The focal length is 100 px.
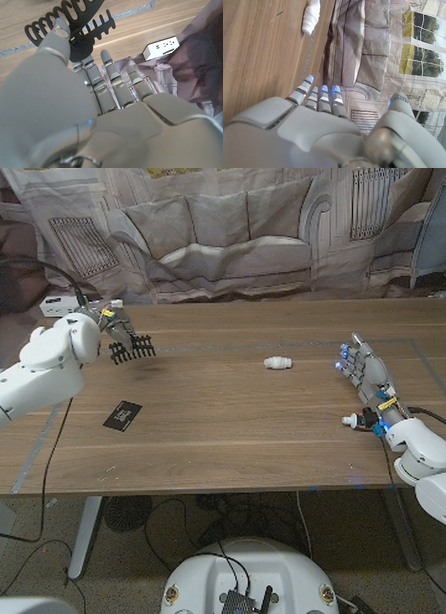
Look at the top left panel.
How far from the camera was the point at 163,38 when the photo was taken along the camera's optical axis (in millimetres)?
482

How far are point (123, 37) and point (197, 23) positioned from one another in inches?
16.92

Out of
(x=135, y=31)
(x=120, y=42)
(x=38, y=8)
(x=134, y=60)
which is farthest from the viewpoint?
(x=134, y=60)

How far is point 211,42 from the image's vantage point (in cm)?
53.7

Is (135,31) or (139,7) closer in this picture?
(139,7)

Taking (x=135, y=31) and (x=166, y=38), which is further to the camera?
(x=166, y=38)

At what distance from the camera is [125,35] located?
37.2cm

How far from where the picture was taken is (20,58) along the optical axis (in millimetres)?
302

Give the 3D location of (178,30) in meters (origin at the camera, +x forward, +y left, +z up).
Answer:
(0.463, -0.283, 0.207)

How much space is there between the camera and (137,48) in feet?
1.627

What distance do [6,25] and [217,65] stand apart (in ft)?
2.564

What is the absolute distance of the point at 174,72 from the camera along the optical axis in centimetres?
55.6

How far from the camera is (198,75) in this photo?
54.8cm

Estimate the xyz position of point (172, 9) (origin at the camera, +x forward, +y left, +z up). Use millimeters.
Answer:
(330, -182, 207)

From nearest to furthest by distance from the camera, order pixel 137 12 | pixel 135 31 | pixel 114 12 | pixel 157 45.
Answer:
pixel 114 12 < pixel 137 12 < pixel 135 31 < pixel 157 45

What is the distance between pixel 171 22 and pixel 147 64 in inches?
7.63

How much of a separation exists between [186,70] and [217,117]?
238mm

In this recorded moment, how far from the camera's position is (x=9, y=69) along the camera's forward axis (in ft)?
1.095

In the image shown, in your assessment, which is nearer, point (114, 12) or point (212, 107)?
point (114, 12)

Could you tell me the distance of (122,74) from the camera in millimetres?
550

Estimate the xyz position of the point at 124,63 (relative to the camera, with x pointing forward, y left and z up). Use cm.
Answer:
(56.1, -6.8, 10.0)

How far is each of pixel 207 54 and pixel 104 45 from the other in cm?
51.8
